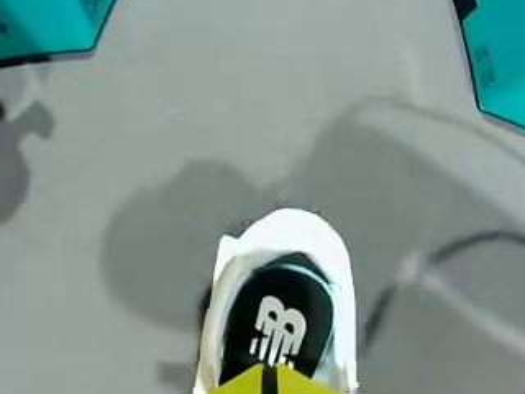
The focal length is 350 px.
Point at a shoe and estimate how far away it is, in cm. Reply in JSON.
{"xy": [283, 279], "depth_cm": 18.2}
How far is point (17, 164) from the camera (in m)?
0.256
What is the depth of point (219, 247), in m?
0.265
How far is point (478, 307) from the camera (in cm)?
28.0
